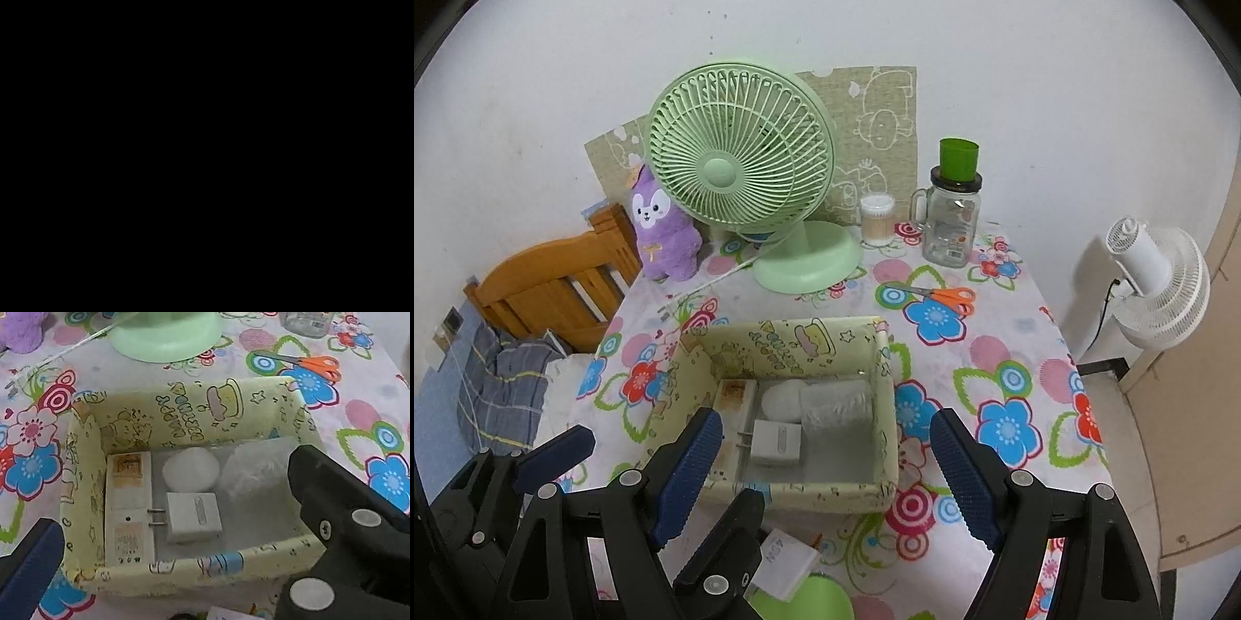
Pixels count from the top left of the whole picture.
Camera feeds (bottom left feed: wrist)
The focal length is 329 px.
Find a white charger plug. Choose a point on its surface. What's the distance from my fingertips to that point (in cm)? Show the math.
Where the fingertips would meet: at (196, 513), depth ≈ 13.1 cm
White charger plug: at (194, 516), depth ≈ 27.0 cm
Ahead = object depth − fingertip depth = 27.0 − 13.1 = 13.9 cm
Right of the fingertips ≈ -0.2 cm
Down from the fingertips ≈ 4.0 cm
Straight-line distance = √(ahead² + right² + down²) = √(13.9² + (-0.2)² + 4.0²) = 14.5 cm
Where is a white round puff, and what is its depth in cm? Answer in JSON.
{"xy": [191, 469], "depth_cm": 30.7}
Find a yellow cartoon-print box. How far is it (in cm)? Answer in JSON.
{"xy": [194, 567], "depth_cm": 18.4}
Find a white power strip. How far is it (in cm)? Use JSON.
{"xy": [128, 508], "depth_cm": 27.9}
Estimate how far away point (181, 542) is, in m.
0.268
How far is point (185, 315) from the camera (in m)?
0.464
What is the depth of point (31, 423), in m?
0.369
